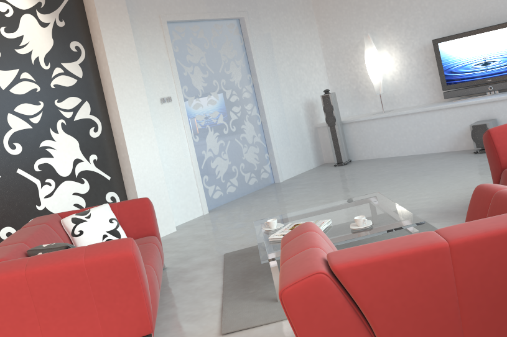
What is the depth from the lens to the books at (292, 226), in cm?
397.9
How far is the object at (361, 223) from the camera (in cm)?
377.8
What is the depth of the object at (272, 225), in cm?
424.4
